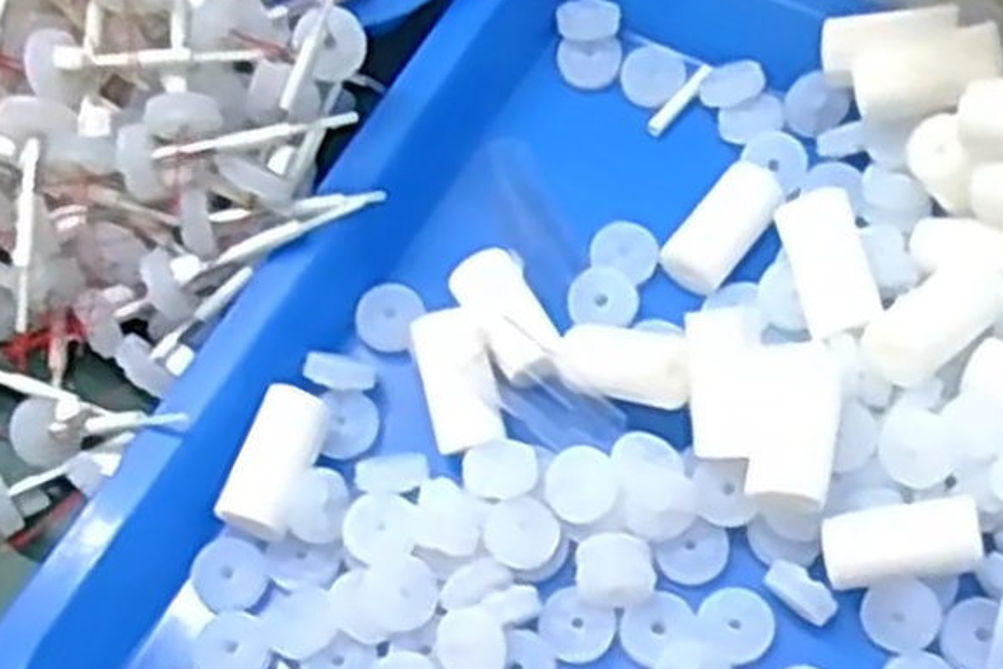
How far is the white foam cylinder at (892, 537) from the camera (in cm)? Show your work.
Edges: (821, 553), (981, 532)
Physical span: about 4.2 cm
Span in pixels = sqrt((981 - 821)^2 + (553 - 532)^2) = 161 px
Focal length: about 1350 px
Distance from the camera = focal length * physical span / span in pixels = 1350 * 4.2 / 161 = 35.2 cm
